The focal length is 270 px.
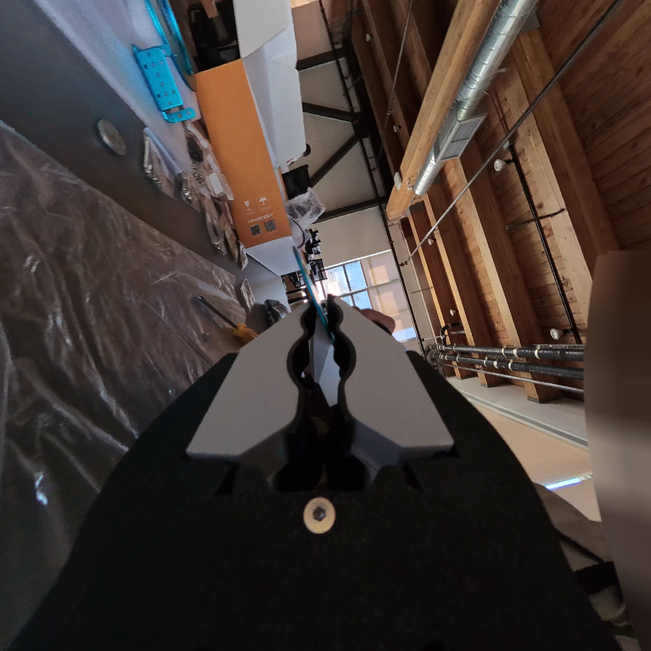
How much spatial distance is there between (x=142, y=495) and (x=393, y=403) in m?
0.061

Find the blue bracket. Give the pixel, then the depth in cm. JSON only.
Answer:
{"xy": [158, 81], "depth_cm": 25.5}

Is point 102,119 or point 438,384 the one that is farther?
point 102,119

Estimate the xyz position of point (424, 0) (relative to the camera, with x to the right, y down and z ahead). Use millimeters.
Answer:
(1410, -4635, 3895)

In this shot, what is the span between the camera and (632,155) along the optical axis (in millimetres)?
2118

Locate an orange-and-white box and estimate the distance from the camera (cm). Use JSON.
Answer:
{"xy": [243, 158], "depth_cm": 43.6}

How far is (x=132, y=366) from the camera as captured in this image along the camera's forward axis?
0.153m

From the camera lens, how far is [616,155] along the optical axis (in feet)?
7.303

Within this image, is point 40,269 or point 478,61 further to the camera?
point 478,61

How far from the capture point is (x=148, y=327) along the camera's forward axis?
0.572ft

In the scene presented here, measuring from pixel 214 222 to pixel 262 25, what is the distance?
35.7cm

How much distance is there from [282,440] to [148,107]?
326mm

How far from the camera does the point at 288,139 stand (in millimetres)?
750

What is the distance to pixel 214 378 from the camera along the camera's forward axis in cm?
8.4

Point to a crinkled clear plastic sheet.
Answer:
(88, 317)

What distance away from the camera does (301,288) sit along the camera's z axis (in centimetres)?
491.6

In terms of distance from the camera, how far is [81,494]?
10.9cm

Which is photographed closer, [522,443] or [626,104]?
[626,104]

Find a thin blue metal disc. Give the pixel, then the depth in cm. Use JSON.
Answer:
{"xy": [302, 269], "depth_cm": 15.4}

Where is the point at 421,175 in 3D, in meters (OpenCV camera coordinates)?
(1.505, -2.341, 4.262)

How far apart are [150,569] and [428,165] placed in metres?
4.805

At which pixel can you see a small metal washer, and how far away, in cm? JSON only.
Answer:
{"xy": [111, 137], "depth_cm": 18.4}

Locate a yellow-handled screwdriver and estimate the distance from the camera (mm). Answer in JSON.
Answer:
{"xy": [225, 320], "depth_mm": 291}
